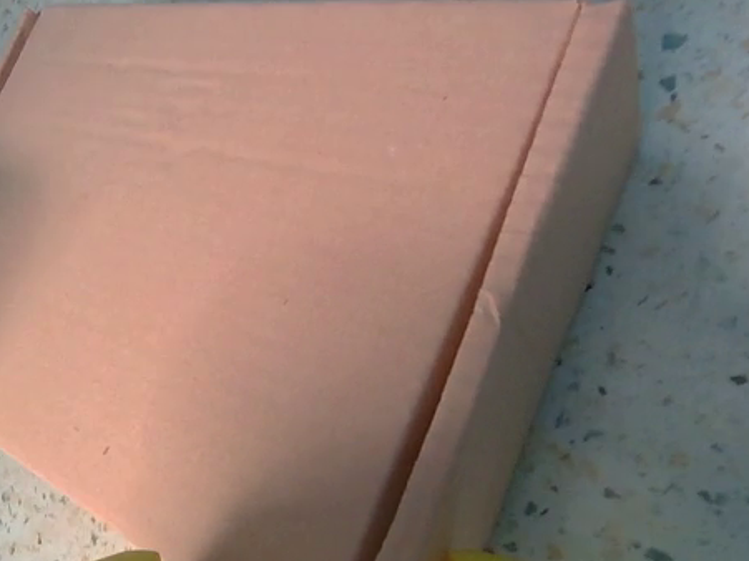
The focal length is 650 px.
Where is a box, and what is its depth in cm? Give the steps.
Location: (246, 269)
Edges: (131, 540), (376, 2)
Size in the image = sqrt((376 - 131)^2 + (540 - 2)^2) = 591 px
Actual size: about 10.1 cm
Depth = focal length * actual size / size in the image = 650 * 10.1 / 591 = 11.1 cm
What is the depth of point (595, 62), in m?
0.09
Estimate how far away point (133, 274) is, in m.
0.12
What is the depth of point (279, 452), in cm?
9.7
